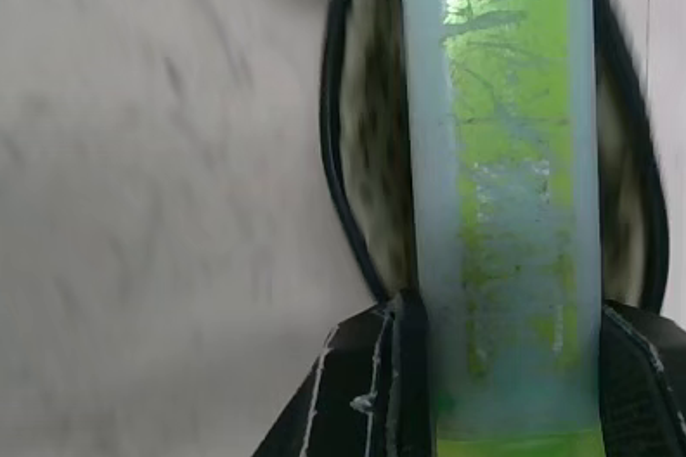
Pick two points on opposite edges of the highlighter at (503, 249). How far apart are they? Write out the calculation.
Real size: about 2.4 cm
Edges: (416, 253), (600, 246)
Size in pixels = sqrt((600 - 416)^2 + (253 - 246)^2) = 184 px
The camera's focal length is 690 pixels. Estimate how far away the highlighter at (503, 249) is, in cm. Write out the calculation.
Depth = focal length * real size / size in pixels = 690 * 2.4 / 184 = 9.0 cm
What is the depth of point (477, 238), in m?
0.089
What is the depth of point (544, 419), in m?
0.091
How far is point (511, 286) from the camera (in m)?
0.089
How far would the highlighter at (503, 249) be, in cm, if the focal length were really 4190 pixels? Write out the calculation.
Depth = focal length * real size / size in pixels = 4190 * 2.4 / 184 = 54.7 cm
